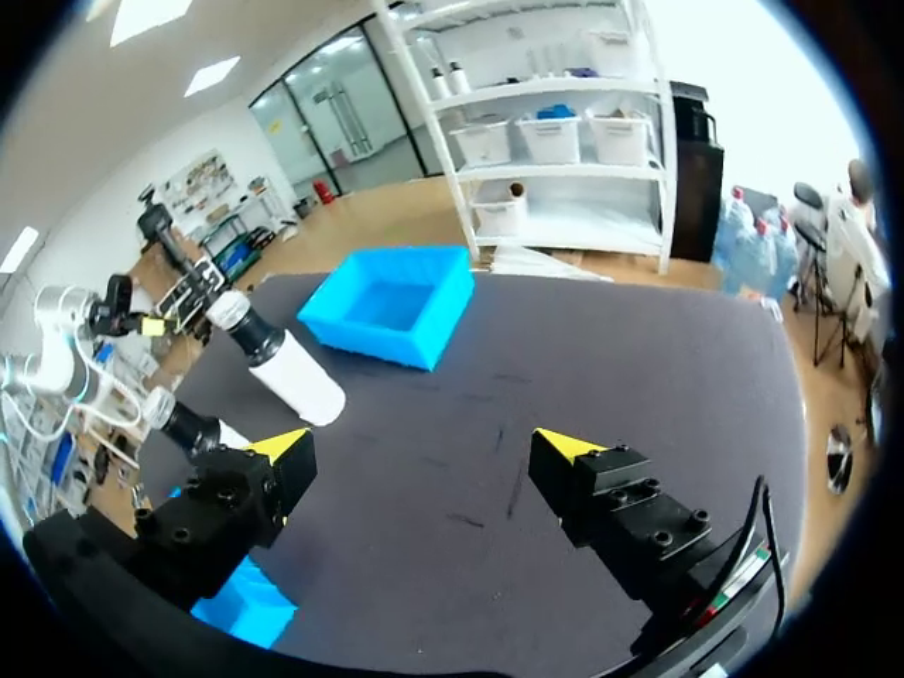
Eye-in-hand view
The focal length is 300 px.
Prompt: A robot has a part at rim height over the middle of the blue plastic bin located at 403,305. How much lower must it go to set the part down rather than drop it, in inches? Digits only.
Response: 2.7

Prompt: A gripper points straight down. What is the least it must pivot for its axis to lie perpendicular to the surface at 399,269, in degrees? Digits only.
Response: 83

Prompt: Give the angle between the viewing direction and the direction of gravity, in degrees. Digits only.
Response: 44

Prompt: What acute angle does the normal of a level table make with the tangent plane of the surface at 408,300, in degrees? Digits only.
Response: 88

